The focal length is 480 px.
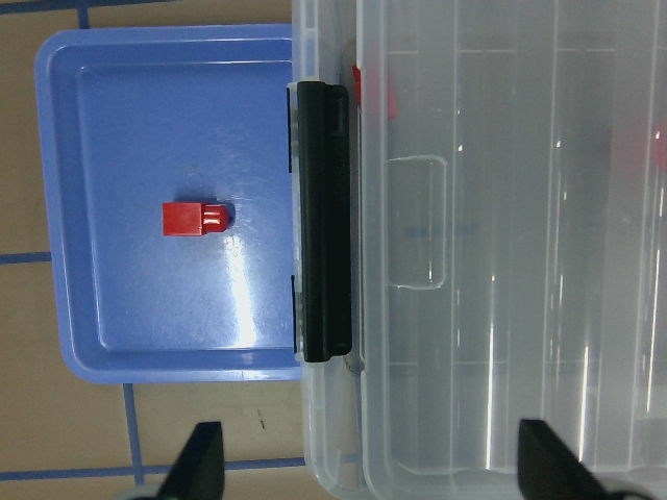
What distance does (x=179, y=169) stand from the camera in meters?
0.471

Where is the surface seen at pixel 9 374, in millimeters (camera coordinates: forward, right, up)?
(501, -343, -131)

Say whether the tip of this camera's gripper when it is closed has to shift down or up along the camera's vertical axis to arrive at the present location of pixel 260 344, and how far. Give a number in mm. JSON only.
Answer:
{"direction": "down", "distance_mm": 39}

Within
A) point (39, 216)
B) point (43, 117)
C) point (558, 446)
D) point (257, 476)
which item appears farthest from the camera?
point (257, 476)

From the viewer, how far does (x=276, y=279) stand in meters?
0.484

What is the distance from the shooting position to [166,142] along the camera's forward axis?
0.468 m

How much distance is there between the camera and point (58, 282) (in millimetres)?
461

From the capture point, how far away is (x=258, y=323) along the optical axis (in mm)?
491

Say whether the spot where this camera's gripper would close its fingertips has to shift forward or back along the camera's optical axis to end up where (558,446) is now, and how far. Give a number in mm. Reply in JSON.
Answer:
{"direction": "back", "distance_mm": 34}

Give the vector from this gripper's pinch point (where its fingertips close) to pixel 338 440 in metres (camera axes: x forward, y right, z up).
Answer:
(0.183, -0.012, -0.077)

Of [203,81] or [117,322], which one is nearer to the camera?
[203,81]

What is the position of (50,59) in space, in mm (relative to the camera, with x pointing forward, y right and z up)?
(436, -261, 173)

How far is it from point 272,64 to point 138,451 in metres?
0.422

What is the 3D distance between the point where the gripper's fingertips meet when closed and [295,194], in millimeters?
185

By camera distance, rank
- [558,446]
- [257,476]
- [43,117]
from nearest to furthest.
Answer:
[558,446]
[43,117]
[257,476]

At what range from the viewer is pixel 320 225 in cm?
30.8

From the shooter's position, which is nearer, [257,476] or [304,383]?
[304,383]

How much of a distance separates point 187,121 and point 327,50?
0.676 feet

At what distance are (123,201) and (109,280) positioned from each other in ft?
0.268

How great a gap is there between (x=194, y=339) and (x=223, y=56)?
278 millimetres

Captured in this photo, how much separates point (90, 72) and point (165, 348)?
0.280 m

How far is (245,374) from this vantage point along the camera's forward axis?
1.545 feet

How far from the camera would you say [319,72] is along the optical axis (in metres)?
0.301

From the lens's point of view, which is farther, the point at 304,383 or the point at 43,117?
the point at 43,117

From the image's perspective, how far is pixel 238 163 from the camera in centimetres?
47.0

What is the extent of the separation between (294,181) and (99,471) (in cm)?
41.5

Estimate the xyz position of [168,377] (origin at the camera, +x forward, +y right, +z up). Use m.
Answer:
(0.471, -0.166, -0.125)
